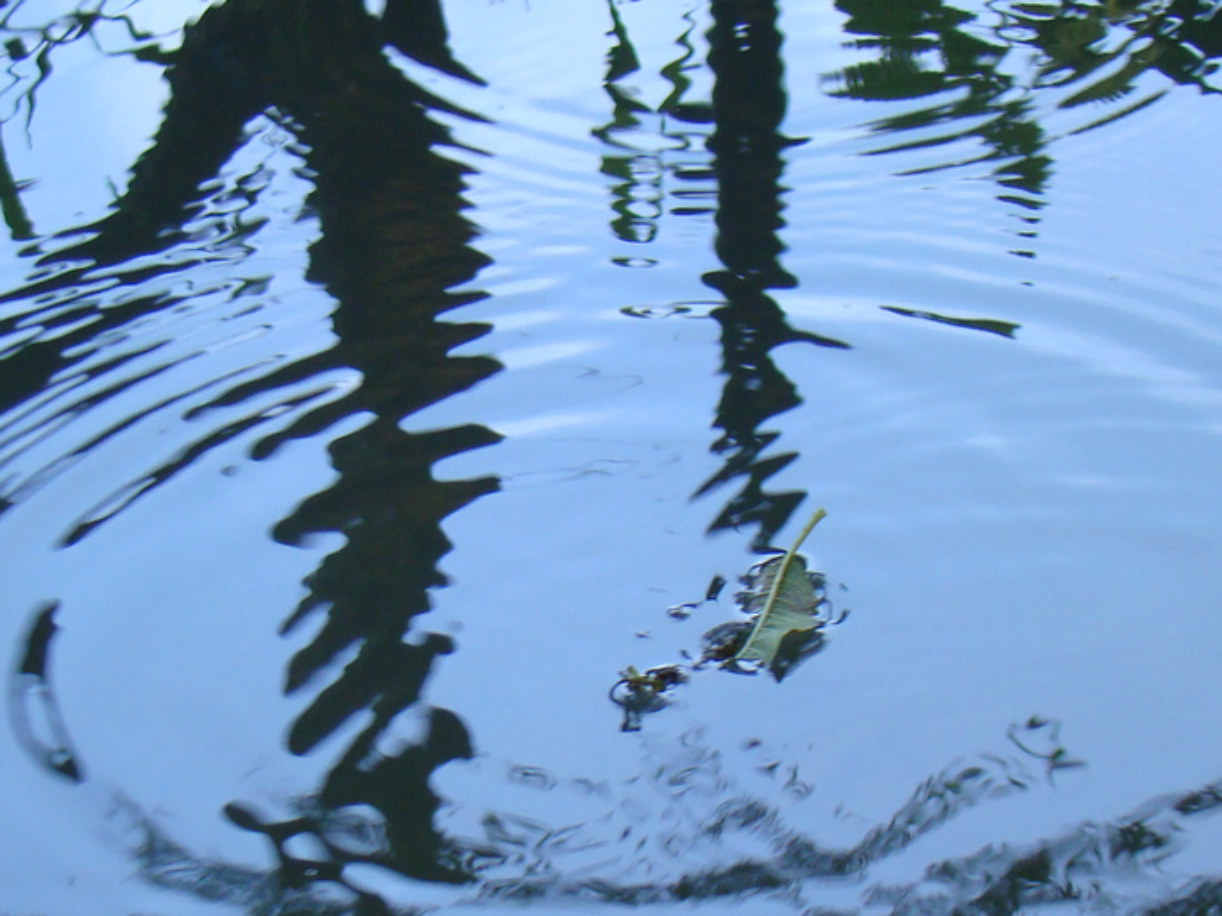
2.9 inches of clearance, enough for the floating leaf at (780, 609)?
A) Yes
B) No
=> A
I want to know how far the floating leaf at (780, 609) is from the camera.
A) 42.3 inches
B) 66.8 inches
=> A
